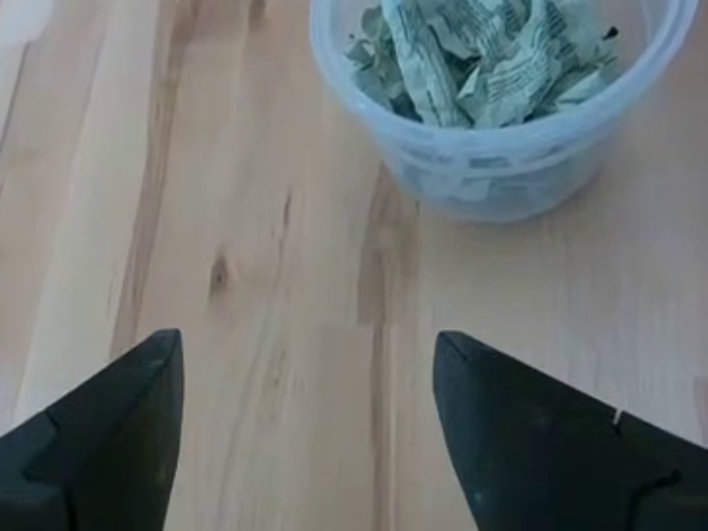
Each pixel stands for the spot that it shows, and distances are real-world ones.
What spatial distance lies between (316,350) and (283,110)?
0.381ft

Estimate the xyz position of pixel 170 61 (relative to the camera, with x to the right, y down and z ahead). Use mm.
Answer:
(-96, -107, 319)

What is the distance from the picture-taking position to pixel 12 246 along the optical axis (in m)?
0.296

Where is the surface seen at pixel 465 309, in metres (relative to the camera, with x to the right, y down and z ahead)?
(0.040, 0.016, 0.244)

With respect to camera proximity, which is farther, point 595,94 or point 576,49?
point 576,49

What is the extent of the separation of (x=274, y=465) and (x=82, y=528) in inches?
7.23

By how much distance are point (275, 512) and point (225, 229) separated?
0.390ft

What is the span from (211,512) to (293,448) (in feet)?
0.128

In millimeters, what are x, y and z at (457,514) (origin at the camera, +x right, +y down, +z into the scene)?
(33, 82, 219)

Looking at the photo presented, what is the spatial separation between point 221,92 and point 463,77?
0.144 metres

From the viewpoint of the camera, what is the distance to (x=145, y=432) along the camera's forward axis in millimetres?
78

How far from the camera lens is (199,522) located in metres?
0.232

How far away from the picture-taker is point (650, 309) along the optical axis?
0.233 metres

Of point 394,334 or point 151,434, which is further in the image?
point 394,334

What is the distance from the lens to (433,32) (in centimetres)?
20.6

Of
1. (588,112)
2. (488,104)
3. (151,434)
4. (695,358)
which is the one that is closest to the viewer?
(151,434)

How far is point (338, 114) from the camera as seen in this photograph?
0.940ft

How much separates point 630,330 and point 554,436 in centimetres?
17.0

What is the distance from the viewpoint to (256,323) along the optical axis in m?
0.257

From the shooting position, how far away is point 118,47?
0.330 meters

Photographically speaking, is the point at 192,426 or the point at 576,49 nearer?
the point at 576,49

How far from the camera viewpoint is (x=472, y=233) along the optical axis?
25.5 cm

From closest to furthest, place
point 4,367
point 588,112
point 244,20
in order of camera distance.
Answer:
point 588,112 < point 4,367 < point 244,20
